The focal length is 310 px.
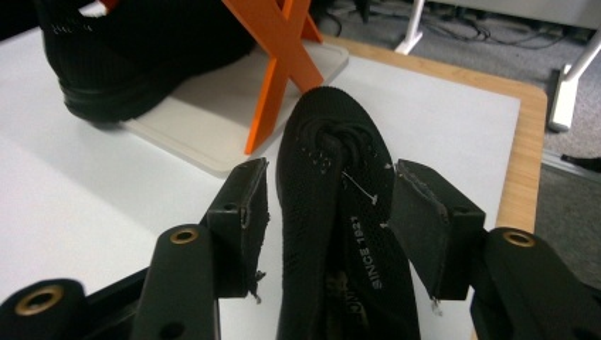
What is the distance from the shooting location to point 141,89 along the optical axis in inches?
12.97

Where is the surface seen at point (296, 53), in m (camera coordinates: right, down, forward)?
(-0.003, -0.109, 0.289)

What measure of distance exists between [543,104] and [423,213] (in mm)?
415

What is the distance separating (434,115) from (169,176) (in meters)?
0.286

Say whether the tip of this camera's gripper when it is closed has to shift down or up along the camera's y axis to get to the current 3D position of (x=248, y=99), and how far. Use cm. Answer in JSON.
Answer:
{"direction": "up", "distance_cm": 8.7}

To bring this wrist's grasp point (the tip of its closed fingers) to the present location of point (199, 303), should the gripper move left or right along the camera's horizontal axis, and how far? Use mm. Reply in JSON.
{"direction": "left", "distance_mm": 26}

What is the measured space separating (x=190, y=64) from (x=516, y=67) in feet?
5.411

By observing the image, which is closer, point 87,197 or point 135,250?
point 135,250

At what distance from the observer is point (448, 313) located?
208 mm

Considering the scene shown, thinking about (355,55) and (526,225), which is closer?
(526,225)

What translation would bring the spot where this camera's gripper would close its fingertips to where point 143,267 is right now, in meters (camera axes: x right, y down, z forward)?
(-0.129, 0.068, 0.123)

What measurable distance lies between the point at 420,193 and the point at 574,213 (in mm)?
1211

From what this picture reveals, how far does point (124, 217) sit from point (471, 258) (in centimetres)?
27.3

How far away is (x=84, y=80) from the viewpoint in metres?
0.297

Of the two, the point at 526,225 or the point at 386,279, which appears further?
the point at 526,225

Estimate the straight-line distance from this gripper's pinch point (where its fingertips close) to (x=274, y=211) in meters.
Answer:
0.159

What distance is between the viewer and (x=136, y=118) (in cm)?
34.1

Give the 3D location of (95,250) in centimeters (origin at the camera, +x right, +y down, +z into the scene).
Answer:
(-16.4, 6.5, 24.5)

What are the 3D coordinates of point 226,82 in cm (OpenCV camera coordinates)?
(-9.1, -10.7, 37.9)

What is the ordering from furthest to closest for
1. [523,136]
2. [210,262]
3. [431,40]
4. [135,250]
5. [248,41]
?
[431,40], [248,41], [523,136], [135,250], [210,262]

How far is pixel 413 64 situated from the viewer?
439 millimetres

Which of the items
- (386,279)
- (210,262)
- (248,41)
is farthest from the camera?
(248,41)

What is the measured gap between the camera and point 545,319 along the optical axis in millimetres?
47

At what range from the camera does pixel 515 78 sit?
55.62 inches

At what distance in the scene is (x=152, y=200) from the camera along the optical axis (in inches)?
10.89

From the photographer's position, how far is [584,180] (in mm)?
1038

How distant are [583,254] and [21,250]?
3.986ft
